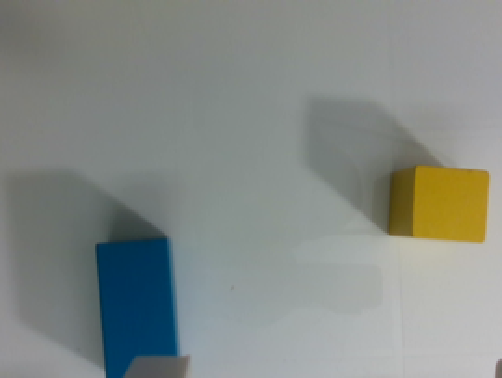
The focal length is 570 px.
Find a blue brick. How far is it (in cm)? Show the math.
Pixel: (140, 326)
Opposite edges: (103, 318), (175, 312)
Apparent size = sqrt((175 - 103)**2 + (318 - 312)**2) = 72 px
Real size ~ 2.9 cm
Depth = focal length * real size / apparent size = 570 * 2.9 / 72 = 23.0 cm
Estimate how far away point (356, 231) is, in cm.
25.0
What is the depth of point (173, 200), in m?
0.251
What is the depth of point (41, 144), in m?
0.252
